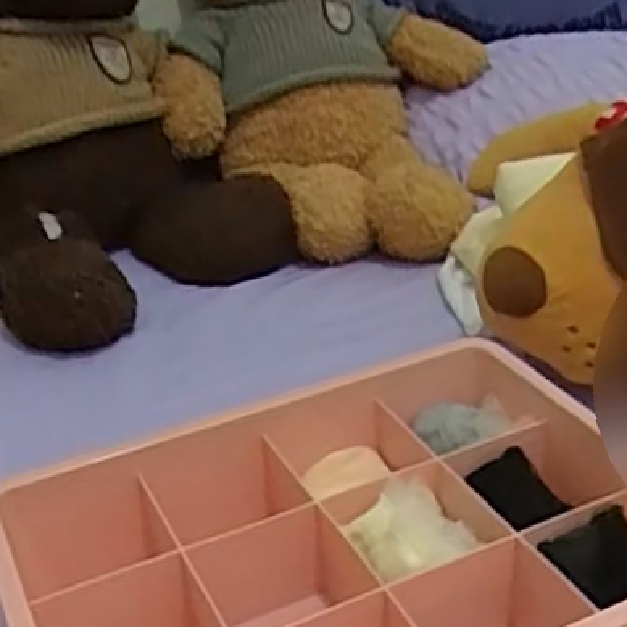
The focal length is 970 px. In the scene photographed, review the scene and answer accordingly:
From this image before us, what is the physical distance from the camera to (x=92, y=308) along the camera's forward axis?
2.309 feet

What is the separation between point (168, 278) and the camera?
0.835 metres

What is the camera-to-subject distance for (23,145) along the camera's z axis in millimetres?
808

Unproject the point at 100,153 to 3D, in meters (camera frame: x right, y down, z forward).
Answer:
(-0.176, -0.131, 0.838)

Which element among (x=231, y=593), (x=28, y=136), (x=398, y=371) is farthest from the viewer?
(x=28, y=136)

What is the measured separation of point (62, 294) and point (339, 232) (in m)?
0.235

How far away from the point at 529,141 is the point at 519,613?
18.81 inches

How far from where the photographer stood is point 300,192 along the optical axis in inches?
32.43

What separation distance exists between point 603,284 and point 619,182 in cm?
6.1

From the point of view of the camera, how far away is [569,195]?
1.995 feet

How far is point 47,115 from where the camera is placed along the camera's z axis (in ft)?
2.603

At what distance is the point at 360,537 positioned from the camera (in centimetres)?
47.2

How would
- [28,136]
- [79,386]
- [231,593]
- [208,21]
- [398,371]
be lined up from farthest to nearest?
[208,21]
[28,136]
[79,386]
[398,371]
[231,593]

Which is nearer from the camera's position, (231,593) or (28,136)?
(231,593)

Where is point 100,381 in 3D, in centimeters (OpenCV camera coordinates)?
(-15.5, 5.0, 72.3)

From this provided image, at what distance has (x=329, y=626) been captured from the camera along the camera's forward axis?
408 mm

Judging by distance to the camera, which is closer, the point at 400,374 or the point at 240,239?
the point at 400,374

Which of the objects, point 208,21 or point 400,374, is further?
point 208,21

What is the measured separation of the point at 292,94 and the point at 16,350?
1.109ft

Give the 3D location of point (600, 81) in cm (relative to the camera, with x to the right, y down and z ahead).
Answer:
(27.3, -21.9, 93.3)

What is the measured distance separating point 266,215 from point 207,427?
340 millimetres

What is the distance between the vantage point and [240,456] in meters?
0.535

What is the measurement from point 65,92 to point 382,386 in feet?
1.297
